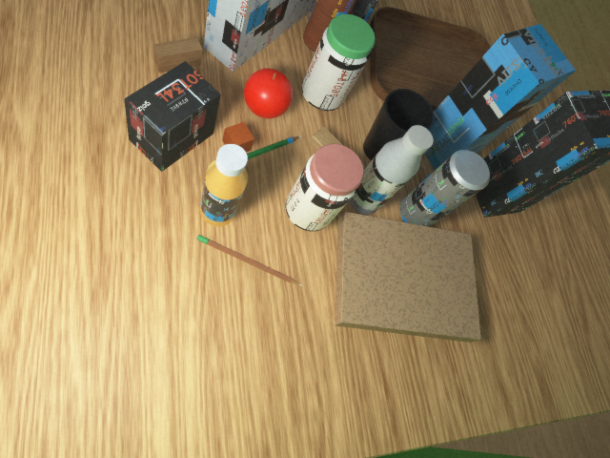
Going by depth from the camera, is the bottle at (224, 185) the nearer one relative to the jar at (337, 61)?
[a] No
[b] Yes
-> [b] Yes
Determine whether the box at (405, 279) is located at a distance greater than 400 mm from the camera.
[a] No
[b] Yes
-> [b] Yes
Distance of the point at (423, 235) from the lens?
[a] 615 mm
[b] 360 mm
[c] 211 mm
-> [a] 615 mm
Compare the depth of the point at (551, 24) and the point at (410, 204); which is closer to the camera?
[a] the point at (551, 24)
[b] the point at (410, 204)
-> [b] the point at (410, 204)
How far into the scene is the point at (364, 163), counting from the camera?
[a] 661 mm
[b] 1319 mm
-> [a] 661 mm
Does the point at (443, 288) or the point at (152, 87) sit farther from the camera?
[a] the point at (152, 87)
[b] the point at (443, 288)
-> [b] the point at (443, 288)
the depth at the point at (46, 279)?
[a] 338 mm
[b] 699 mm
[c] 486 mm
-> [c] 486 mm
